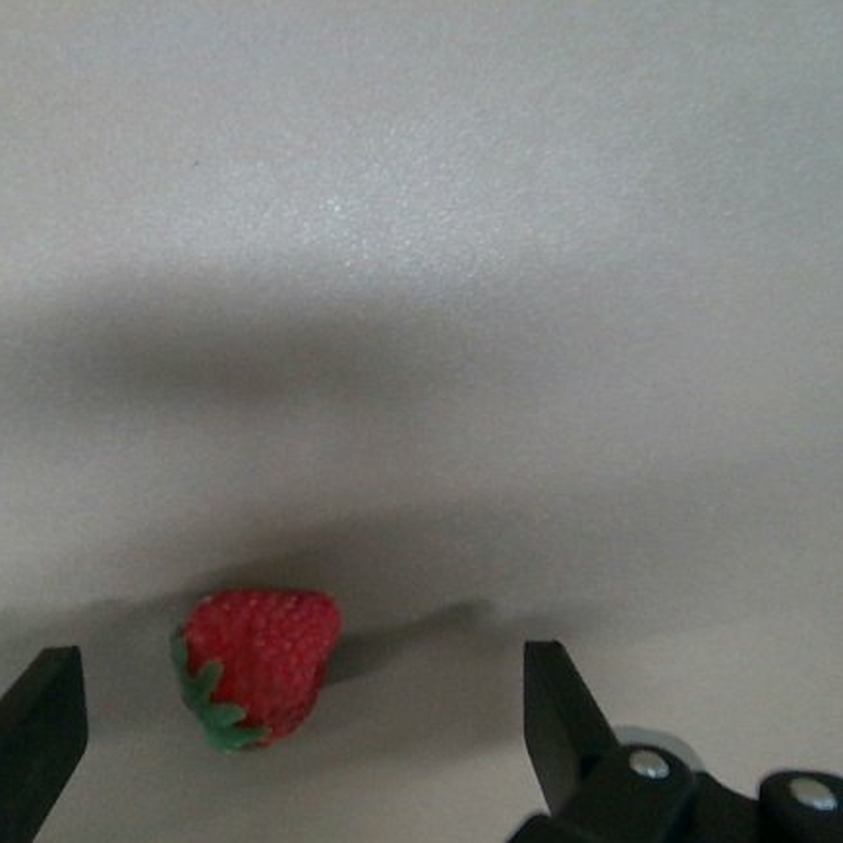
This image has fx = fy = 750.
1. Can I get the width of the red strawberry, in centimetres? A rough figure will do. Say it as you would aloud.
Three centimetres
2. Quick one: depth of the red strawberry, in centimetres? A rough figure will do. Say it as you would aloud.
Fifteen centimetres
